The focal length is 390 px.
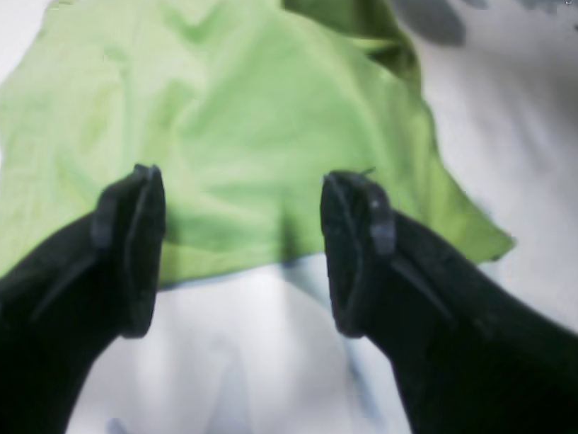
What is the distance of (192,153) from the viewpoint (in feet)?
0.600

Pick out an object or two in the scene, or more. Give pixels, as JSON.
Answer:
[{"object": "t-shirt", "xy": [227, 107]}]

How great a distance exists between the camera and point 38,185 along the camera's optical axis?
175 millimetres

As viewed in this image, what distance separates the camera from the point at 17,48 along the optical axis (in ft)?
0.718

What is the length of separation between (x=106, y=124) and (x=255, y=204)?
83 mm

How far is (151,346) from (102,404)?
1.19 inches

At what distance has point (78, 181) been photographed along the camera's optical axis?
0.575 ft

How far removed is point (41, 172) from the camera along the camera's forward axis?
176 millimetres

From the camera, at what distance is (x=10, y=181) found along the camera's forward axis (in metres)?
0.175

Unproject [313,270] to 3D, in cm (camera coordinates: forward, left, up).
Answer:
(21.0, -1.3, -2.9)

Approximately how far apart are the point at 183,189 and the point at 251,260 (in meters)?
0.050

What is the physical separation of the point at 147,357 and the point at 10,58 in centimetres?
19.5

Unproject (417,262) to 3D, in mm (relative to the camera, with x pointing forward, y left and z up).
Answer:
(73, -23, -8)

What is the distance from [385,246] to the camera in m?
0.076

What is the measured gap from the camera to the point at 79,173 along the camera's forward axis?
0.174m
